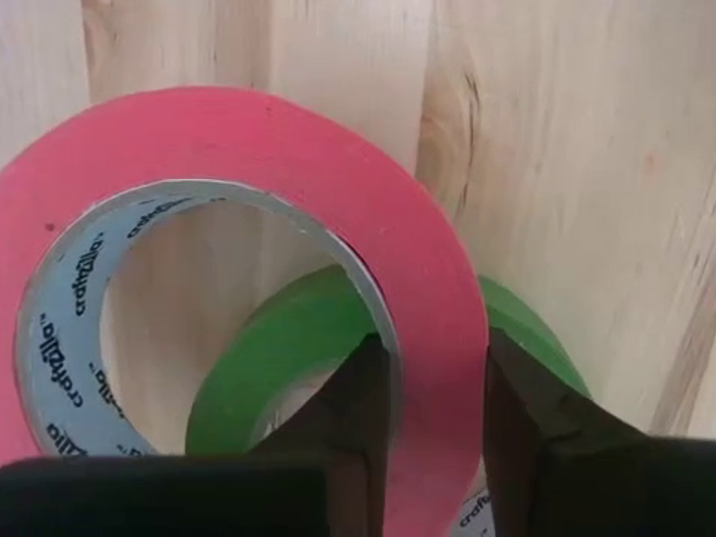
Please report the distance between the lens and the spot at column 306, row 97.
Roughly 130 millimetres.
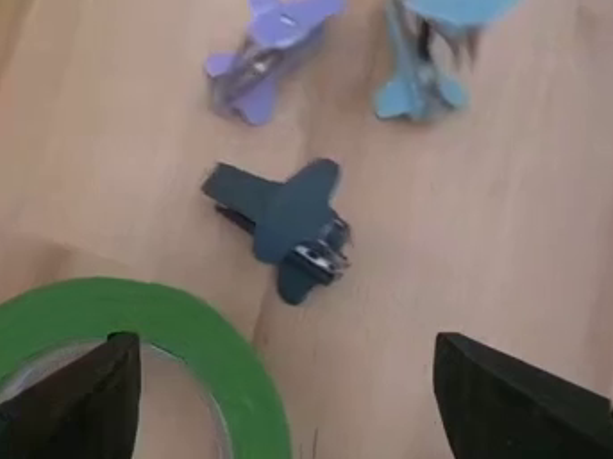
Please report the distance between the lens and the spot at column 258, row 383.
Roughly 180 millimetres.
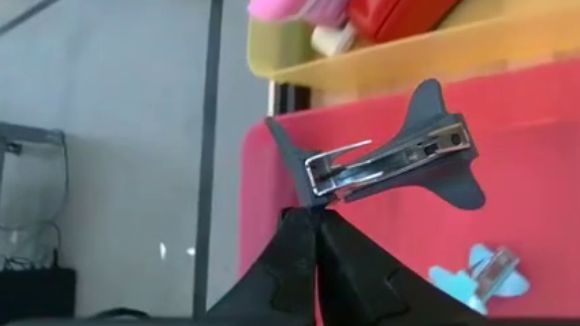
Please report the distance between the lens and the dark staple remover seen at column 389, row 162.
Roughly 117 millimetres.
